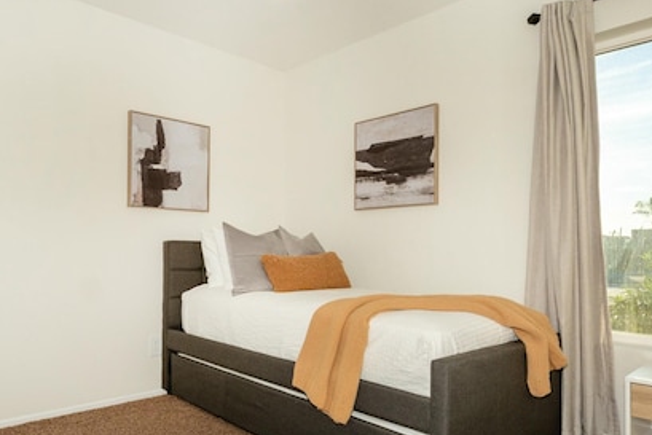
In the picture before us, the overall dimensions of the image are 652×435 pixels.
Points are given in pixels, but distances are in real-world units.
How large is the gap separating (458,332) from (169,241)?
2079 mm

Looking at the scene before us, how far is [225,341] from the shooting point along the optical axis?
9.25 ft

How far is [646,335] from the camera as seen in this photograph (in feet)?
8.91

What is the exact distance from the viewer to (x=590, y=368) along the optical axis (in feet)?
8.30

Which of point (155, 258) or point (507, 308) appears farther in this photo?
point (155, 258)

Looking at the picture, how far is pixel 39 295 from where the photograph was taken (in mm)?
2703

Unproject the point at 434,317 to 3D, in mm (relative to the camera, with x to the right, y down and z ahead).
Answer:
(451, 435, 2197)

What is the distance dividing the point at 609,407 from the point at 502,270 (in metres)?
0.85

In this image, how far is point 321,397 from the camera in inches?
82.3

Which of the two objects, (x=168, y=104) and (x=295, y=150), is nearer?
(x=168, y=104)

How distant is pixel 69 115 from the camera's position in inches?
115

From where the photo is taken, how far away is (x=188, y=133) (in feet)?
11.8

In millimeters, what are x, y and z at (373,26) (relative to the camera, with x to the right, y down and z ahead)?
(306, -1315, 3616)

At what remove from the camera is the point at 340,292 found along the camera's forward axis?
3050 mm

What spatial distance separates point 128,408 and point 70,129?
5.84 ft

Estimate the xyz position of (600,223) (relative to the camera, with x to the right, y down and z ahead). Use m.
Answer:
(1.30, 0.04, 2.62)

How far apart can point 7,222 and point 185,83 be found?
1.63 metres

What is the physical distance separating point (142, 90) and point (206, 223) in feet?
3.47

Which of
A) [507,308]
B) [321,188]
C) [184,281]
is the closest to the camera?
[507,308]

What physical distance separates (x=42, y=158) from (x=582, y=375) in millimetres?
3115

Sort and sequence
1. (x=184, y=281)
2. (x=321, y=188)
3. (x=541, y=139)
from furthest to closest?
1. (x=321, y=188)
2. (x=184, y=281)
3. (x=541, y=139)

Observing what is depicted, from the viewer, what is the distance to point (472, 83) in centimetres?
324
